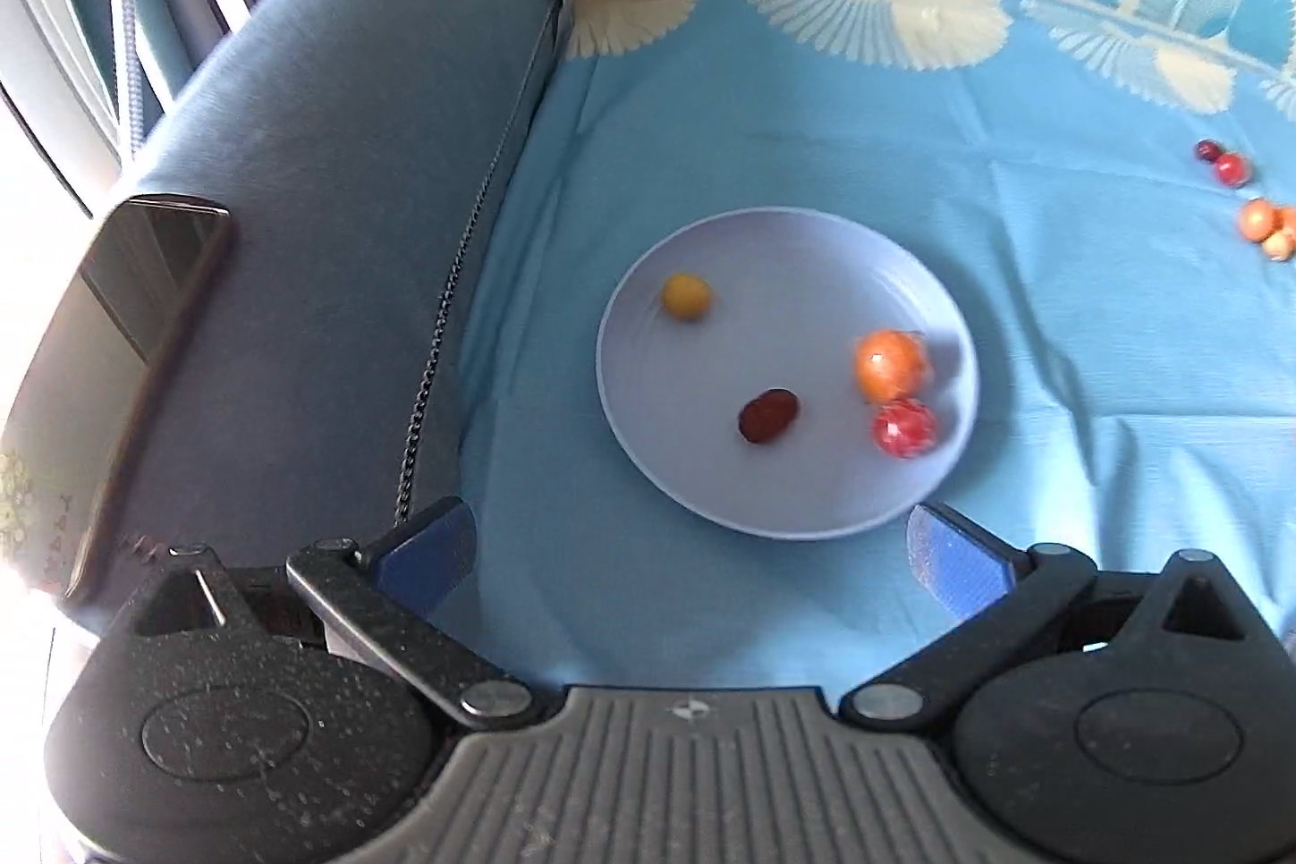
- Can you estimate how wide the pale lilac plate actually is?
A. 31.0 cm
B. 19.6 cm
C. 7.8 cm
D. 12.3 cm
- B
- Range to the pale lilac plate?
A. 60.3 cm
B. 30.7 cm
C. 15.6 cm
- B
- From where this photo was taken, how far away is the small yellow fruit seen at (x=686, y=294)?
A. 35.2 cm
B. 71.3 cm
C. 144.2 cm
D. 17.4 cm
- A
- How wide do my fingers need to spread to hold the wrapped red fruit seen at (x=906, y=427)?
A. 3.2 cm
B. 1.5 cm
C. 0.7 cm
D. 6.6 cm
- A
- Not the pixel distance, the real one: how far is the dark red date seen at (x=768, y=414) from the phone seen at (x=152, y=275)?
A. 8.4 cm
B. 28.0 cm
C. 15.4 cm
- B
